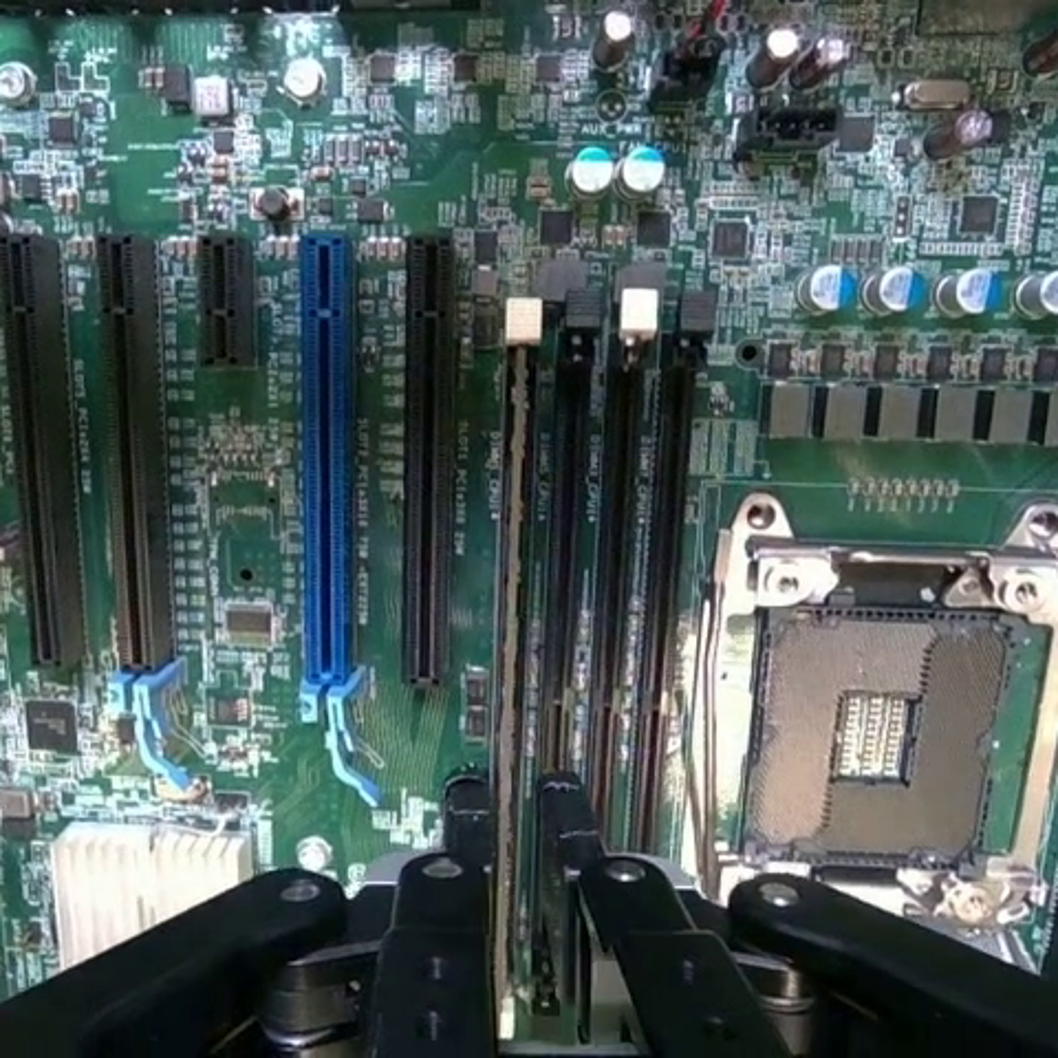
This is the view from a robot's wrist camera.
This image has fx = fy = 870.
[INFO] straight-line distance the empty CPU socket at pixel (878, 728) to the ram at pixel (510, 552): 87 millimeters
[INFO] the empty CPU socket_width: 47 millimeters
[INFO] the ram camera distance: 179 millimeters
